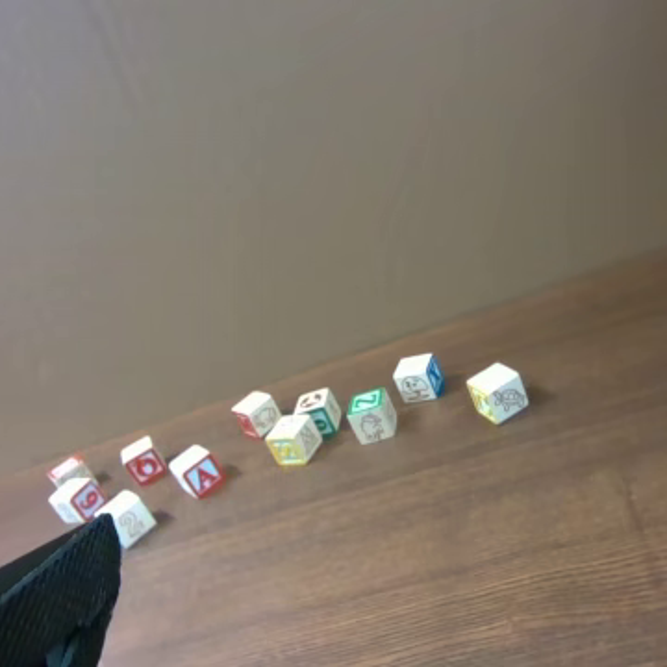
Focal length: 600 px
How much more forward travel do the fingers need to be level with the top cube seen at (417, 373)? around 36.7cm
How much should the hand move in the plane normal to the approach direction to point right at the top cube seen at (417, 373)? right 0.4cm, down 16.7cm
